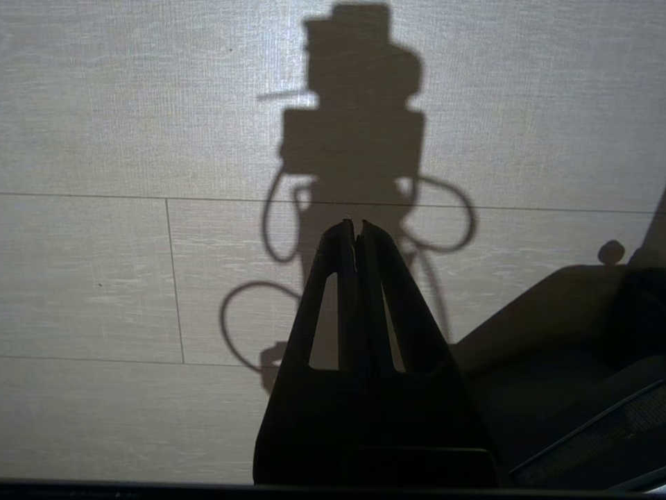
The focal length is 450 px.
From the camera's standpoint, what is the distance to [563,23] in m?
0.387

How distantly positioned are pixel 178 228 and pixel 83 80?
15.7 centimetres

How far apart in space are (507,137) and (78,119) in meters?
0.399

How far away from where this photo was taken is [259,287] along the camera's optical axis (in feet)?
1.555

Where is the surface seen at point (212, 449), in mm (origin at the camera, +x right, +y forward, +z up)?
(-154, 560, -254)

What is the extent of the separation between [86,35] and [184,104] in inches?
3.89

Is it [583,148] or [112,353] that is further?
[112,353]

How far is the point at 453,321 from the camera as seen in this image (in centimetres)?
49.5

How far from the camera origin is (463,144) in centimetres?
42.5

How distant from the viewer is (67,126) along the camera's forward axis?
1.345 feet

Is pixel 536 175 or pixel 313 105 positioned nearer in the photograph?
pixel 313 105

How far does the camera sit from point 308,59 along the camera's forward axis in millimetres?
393

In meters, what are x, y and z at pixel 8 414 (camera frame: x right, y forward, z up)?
(-0.409, 0.541, -0.207)

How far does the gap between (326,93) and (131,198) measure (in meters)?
0.215

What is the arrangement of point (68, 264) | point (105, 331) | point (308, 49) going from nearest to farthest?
point (308, 49), point (68, 264), point (105, 331)

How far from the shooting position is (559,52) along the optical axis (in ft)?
1.300

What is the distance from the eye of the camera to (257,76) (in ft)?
1.305

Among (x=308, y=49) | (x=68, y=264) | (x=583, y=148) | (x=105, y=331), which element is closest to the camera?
(x=308, y=49)

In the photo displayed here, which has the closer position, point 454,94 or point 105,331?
point 454,94

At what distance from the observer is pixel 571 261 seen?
1.545 feet

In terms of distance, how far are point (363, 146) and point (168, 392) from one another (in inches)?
14.32

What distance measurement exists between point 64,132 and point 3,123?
0.058 meters

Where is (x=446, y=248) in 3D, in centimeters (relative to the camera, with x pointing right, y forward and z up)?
(11.5, 46.3, 0.1)
